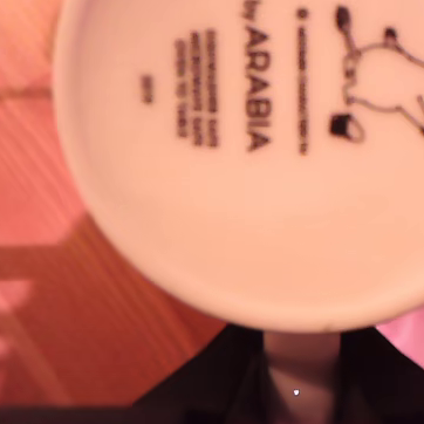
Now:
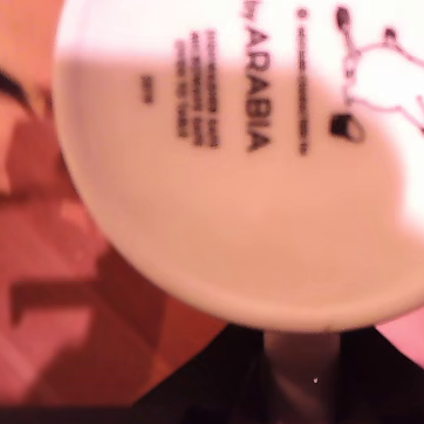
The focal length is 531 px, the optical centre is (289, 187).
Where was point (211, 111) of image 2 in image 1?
moved
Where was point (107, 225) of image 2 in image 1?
moved
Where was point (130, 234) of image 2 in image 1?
moved
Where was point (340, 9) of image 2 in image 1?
moved
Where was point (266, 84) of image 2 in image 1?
moved
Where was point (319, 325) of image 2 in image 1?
moved
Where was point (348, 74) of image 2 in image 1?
moved
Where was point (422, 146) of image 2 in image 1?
moved
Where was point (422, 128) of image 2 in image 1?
moved
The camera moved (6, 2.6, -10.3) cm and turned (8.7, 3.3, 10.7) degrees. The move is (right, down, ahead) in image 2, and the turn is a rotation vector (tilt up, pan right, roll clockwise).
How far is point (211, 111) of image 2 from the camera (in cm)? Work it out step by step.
In image 1: it moved, so can't triangulate
Estimated depth ≈ 7.7 cm
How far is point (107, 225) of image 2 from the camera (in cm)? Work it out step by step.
In image 1: it moved, so can't triangulate
Estimated depth ≈ 7.5 cm
